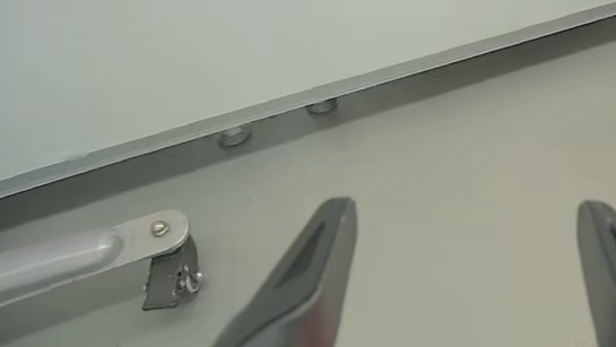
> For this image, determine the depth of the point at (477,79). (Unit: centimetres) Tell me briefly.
It's 68.5 cm away.
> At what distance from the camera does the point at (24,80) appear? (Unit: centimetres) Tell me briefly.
Looks like 52.9 cm.
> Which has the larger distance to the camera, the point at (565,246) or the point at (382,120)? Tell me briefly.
Probably the point at (382,120).
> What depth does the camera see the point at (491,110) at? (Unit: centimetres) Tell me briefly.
It's about 64.3 cm away.
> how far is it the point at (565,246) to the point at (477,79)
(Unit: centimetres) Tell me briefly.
I get 27.1 cm.
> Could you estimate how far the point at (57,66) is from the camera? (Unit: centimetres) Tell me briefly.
Roughly 52.7 cm.
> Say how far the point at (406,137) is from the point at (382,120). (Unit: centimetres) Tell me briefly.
~4.3 cm
